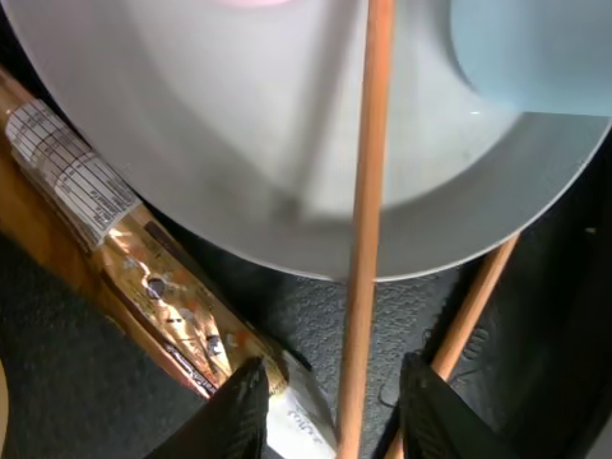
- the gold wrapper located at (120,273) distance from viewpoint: 10.2 centimetres
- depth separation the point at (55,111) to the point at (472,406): 6.3 centimetres
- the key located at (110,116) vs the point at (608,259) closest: not found
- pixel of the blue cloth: not visible
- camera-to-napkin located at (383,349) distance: no napkin in view
